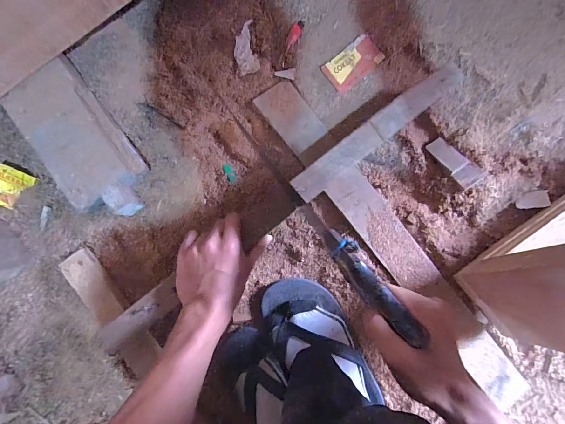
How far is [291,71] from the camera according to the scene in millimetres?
478

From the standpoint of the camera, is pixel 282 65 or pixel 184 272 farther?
pixel 282 65

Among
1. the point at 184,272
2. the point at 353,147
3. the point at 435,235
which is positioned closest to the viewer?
the point at 184,272

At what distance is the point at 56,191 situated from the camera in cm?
45.0

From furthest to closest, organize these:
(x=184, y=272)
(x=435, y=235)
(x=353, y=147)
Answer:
1. (x=435, y=235)
2. (x=353, y=147)
3. (x=184, y=272)

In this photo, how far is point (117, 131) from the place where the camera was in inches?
17.81

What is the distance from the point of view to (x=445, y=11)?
0.483 meters

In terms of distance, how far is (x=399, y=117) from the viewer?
440 mm

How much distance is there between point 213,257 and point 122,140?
0.229 meters

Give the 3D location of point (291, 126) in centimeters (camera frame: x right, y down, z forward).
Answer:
(1.4, -12.9, 47.5)

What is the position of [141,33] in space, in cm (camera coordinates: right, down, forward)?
(-20.9, -26.5, 46.8)

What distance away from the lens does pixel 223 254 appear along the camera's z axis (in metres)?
0.373

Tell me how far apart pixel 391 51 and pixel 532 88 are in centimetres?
21.9

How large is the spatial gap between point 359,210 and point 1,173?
1.696 feet

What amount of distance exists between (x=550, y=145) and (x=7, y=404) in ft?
2.911

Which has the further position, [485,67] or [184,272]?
[485,67]

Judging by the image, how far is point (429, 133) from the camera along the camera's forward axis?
489mm

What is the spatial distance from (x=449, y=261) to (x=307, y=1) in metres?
0.437

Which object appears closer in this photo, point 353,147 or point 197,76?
point 353,147

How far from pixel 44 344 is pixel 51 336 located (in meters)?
0.015

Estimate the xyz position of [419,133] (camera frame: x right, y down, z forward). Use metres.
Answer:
(0.212, -0.122, 0.488)

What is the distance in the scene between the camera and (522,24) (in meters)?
0.479

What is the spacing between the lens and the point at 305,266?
48.7 cm
